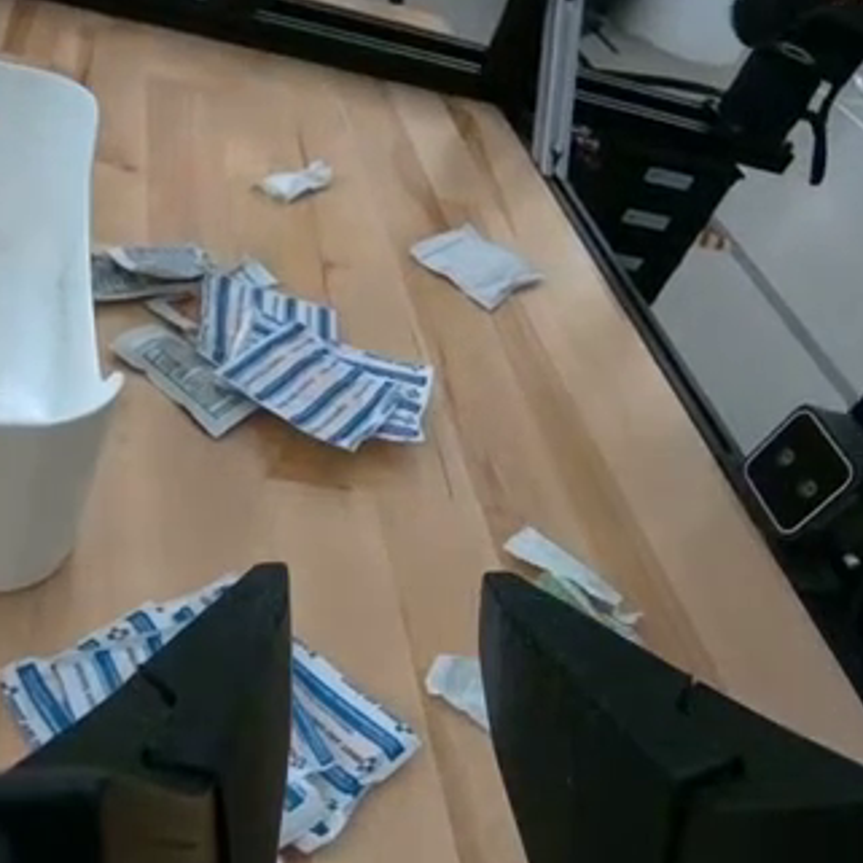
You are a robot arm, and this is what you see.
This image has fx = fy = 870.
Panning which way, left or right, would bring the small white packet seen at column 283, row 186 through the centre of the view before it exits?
left
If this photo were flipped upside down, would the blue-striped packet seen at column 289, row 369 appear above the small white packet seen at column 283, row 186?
yes
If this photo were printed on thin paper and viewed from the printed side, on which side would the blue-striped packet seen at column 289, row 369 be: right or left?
left
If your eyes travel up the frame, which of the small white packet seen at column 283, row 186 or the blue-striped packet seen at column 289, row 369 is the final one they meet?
the small white packet
